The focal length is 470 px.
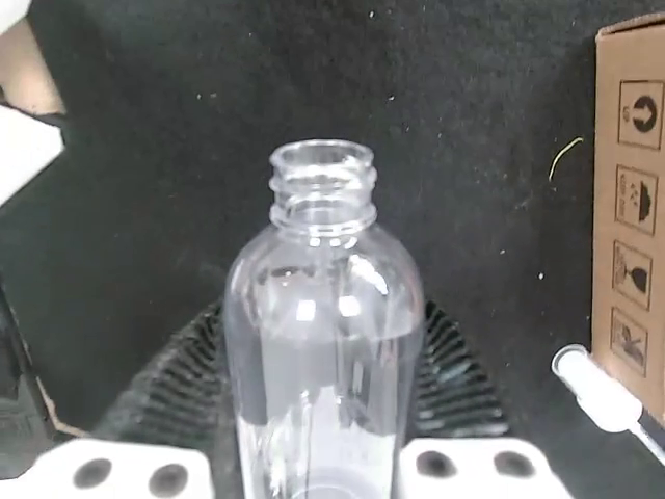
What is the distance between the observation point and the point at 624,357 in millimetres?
204

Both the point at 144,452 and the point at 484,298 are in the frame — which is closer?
the point at 144,452

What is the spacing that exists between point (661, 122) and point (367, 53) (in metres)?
0.104

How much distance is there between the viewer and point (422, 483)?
75mm

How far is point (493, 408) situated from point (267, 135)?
0.443 feet

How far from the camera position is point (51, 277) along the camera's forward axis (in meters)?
0.198

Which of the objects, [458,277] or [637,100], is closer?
[637,100]

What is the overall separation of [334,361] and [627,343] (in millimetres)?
164

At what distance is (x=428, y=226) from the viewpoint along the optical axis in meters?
0.204

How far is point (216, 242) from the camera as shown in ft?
0.654

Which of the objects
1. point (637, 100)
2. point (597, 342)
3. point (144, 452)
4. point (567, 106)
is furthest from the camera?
point (597, 342)

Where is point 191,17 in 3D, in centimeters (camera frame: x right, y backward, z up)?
(-4.9, -17.3, 8.3)

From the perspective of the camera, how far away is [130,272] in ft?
0.657

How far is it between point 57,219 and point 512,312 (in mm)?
201

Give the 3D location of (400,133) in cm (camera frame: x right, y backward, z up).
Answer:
(3.0, -19.2, 4.5)

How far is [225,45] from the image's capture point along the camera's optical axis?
177mm

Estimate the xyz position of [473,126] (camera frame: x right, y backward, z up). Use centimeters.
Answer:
(6.0, -19.3, 4.8)

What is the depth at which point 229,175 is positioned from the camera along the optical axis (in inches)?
7.53

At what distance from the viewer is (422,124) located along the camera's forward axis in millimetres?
191

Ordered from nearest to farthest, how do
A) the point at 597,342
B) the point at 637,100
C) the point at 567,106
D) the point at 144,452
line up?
the point at 144,452 → the point at 637,100 → the point at 567,106 → the point at 597,342

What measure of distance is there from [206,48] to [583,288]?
0.635ft

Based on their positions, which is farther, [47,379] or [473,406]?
[47,379]

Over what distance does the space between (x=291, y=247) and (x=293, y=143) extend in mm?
97
